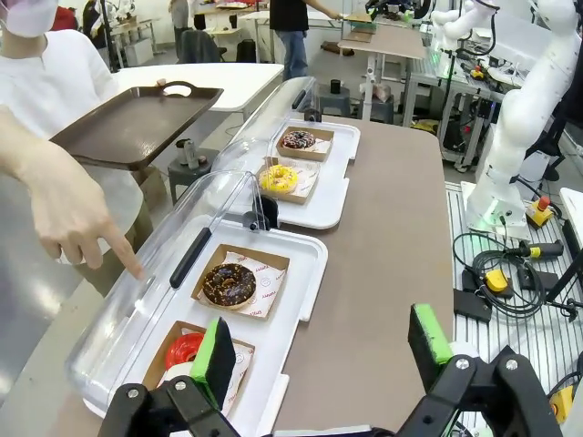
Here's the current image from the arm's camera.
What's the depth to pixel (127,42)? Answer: 14.2ft
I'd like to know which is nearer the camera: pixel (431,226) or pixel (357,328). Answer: pixel (357,328)
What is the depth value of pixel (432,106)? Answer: 8.7ft
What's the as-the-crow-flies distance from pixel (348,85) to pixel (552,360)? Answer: 10.8ft
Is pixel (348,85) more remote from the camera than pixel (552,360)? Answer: yep
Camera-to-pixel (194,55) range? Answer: 10.0ft
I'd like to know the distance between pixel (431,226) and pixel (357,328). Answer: 1.0ft
